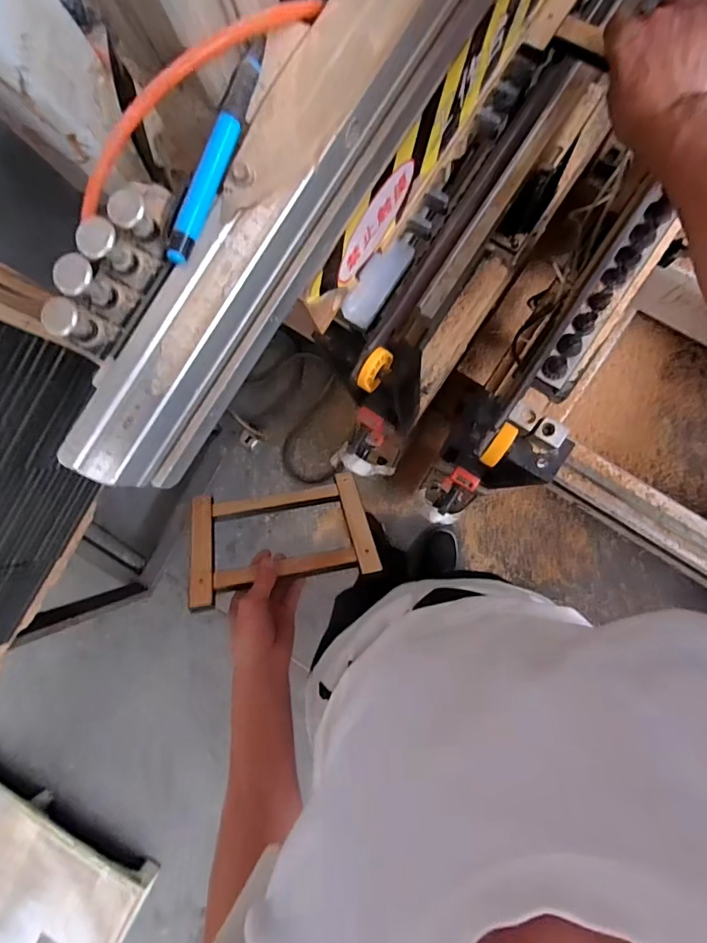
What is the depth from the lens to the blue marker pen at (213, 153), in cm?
24.1
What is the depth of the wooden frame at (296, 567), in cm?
64.4
